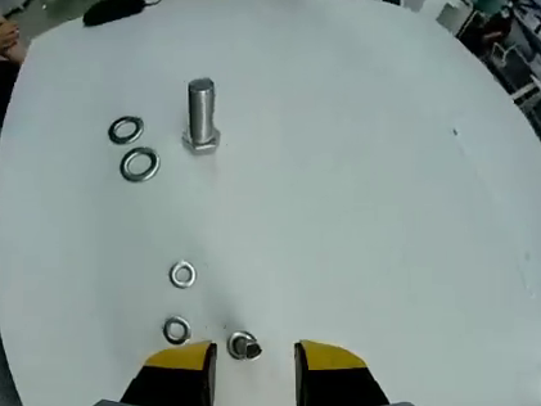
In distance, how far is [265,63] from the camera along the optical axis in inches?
12.21

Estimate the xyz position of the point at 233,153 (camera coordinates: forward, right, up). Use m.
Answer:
(0.237, -0.032, 0.044)

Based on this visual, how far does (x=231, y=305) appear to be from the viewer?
18.0cm

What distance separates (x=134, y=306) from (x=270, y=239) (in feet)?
0.374

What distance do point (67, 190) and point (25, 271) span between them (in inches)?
3.27

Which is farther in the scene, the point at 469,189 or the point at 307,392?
the point at 469,189

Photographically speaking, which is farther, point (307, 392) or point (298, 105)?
point (298, 105)

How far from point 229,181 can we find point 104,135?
0.135 m

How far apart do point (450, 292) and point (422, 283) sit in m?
0.043

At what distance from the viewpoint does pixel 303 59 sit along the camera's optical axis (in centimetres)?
33.1

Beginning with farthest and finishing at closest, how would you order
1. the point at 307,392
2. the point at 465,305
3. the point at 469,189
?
the point at 469,189, the point at 465,305, the point at 307,392

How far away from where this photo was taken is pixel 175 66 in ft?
0.930

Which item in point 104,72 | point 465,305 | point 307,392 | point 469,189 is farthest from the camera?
point 469,189

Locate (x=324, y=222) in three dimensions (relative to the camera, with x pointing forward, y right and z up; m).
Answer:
(0.223, 0.045, -0.016)

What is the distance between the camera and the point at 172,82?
269 mm

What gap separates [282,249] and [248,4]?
17.75 inches

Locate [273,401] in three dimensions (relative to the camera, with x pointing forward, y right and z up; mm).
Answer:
(153, 5, -137)

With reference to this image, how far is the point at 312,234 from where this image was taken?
0.709ft

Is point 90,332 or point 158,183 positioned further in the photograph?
point 158,183

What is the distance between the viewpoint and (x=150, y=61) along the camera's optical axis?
0.283 metres

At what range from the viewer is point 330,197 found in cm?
23.5

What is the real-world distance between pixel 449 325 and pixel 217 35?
449mm

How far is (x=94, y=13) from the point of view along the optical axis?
310 mm
